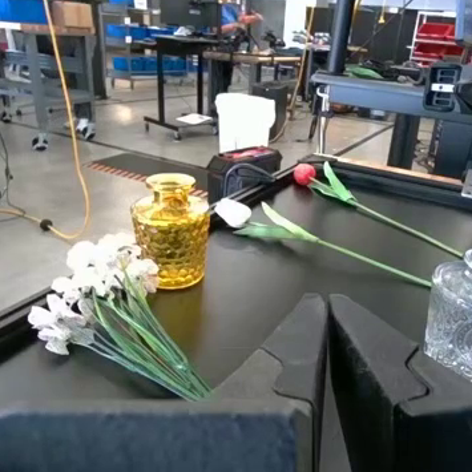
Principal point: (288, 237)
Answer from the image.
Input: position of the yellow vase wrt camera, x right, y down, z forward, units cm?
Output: (-10.6, -1.8, 38.9)
